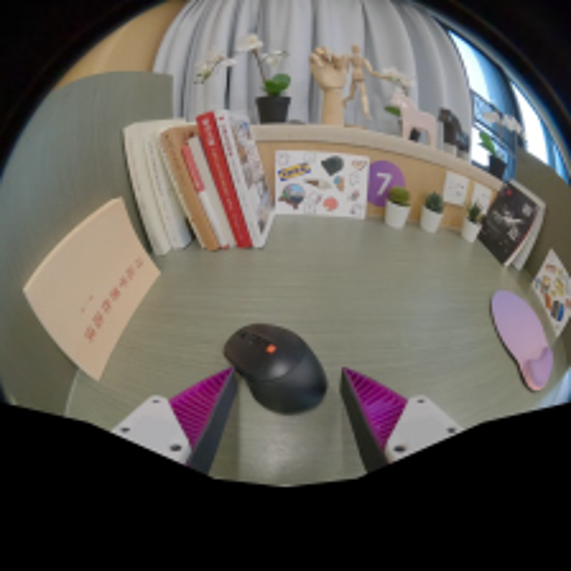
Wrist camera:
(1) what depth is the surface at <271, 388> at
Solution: around 17.0 centimeters
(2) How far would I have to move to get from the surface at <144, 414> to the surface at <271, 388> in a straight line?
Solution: around 11.2 centimeters
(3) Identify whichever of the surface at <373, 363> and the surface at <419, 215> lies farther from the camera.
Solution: the surface at <419, 215>
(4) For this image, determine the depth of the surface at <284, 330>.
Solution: around 21.4 centimeters
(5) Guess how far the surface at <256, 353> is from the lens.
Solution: around 19.0 centimeters
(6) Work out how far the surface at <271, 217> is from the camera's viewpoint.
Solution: around 46.4 centimeters
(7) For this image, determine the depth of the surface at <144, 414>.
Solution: around 7.6 centimeters
